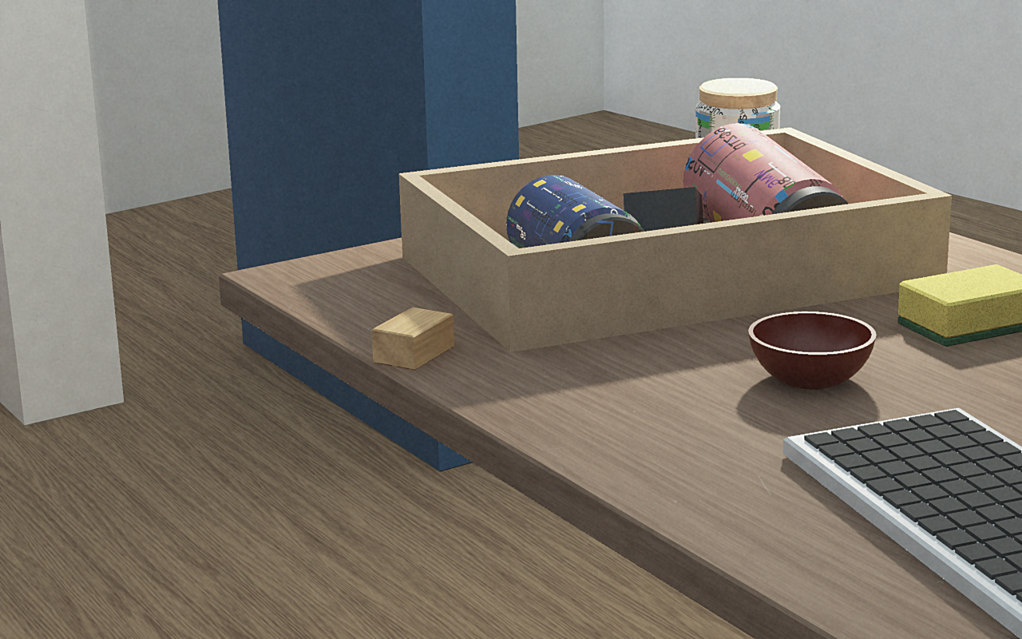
> Distance between the block located at [413, 338] and the bowl located at [811, 339] please
Answer in m. No need to be exact. Format: JSON
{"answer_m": 0.3}
> Distance between the sponge located at [963, 305] and pixel [783, 208] please
Answer in m. No need to be exact. Format: JSON
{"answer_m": 0.2}
> Distance between pixel [152, 269] and pixel [101, 351] please
Answer in m. No need to be exact. Format: JSON
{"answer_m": 1.0}
